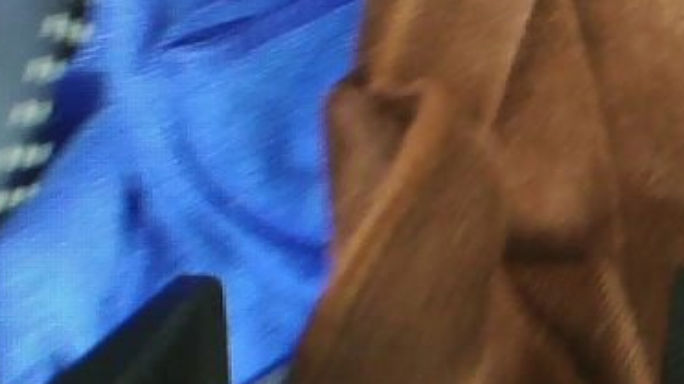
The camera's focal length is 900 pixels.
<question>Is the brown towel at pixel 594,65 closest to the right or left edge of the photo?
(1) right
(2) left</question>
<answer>1</answer>
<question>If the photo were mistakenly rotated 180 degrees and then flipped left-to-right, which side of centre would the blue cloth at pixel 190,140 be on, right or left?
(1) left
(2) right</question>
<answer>1</answer>
